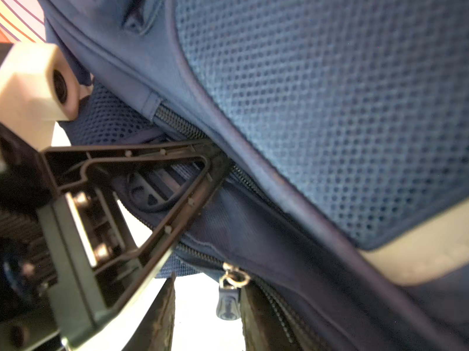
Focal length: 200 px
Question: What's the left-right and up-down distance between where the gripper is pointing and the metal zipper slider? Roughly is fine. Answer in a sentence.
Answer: 11 mm right and 4 mm up should do it.

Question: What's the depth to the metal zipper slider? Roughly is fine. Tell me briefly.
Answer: About 95 mm.

